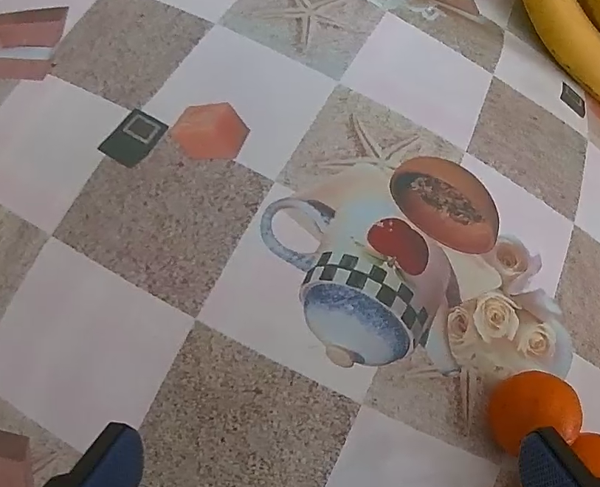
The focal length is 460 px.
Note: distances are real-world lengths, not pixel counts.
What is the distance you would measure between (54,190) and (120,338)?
2.58 inches

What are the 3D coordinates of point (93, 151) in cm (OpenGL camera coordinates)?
(-8.3, 3.8, -16.7)

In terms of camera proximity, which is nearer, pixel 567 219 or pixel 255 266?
pixel 255 266

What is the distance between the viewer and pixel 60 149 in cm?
16.5

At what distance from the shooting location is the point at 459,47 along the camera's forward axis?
0.723 ft

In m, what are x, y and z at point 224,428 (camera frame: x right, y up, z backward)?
(-0.026, -0.061, -0.141)

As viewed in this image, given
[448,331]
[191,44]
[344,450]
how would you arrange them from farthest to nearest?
[191,44] > [448,331] > [344,450]

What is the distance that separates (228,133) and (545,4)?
206 millimetres

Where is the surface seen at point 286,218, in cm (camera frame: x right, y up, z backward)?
(-0.5, 0.9, -17.0)

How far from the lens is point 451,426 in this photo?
0.506ft

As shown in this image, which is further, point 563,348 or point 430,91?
point 430,91

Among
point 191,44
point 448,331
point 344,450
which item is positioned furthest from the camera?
point 191,44

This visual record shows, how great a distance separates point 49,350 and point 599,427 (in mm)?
233

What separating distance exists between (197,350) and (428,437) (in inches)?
3.53

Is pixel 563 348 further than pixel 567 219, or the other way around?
pixel 567 219

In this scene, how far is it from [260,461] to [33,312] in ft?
0.32

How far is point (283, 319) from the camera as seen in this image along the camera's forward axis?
15.8cm

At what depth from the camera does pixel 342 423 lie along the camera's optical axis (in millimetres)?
148

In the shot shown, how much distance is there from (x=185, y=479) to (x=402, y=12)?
24.1 cm

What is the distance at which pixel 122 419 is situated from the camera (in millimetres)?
136

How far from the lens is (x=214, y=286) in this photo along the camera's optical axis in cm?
15.8

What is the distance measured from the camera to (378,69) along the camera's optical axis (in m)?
0.20

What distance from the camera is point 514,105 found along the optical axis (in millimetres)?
213
